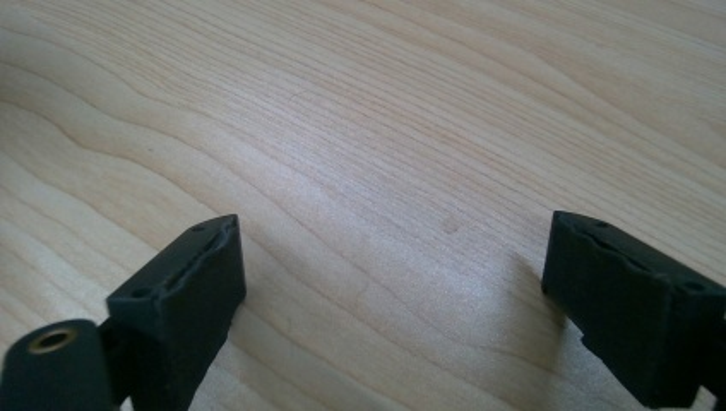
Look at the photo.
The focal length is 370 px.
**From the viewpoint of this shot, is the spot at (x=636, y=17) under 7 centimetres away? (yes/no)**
no

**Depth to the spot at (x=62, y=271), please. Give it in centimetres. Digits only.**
10.5

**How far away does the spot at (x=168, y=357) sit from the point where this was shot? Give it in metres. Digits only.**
0.058

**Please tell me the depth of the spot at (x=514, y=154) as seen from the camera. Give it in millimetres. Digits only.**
125

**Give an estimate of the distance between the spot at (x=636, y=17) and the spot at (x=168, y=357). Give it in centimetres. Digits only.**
20.7

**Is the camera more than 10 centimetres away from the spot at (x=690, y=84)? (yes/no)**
yes

